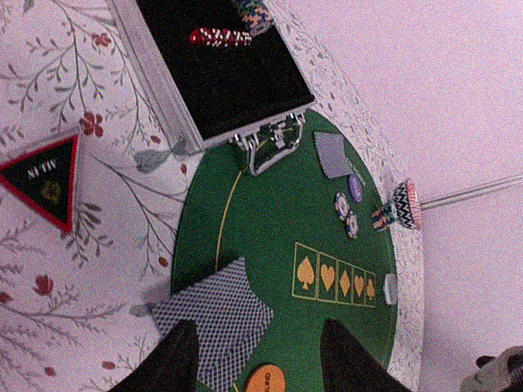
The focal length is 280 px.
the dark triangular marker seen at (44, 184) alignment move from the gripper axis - left by 12.1 centimeters / up by 3.8 centimeters
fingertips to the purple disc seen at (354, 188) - 36.0 centimeters
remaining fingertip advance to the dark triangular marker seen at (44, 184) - 5.2 centimeters
